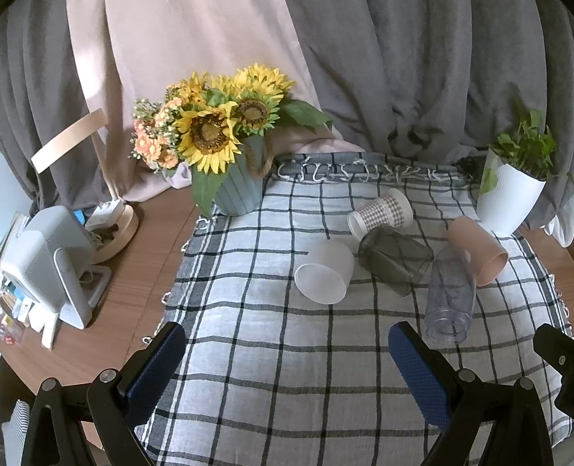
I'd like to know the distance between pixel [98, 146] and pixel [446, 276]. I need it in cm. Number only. 75.6
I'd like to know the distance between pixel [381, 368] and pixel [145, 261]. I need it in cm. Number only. 44.3
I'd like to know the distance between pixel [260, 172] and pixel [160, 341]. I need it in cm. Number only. 38.0
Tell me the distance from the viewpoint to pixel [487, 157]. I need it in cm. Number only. 35.1
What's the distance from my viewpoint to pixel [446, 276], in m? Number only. 0.269
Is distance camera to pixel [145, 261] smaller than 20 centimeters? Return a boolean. false
